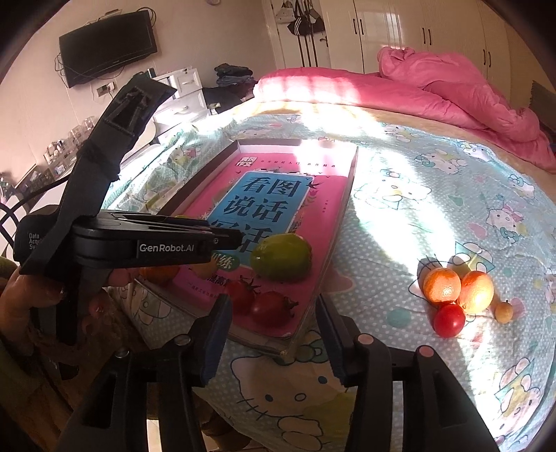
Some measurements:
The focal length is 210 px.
1. Do you know how wide the small red tomato near column 271, row 309 is in centimetres? Digits only.
3.1
2. How far from the small red tomato near column 271, row 309 is the Hello Kitty sheet near column 431, row 201 in centimetres? Digits only.
25.8
3. Work out which of the Hello Kitty sheet and the small red tomato near column 271, row 309 is closer to the camera.
small red tomato
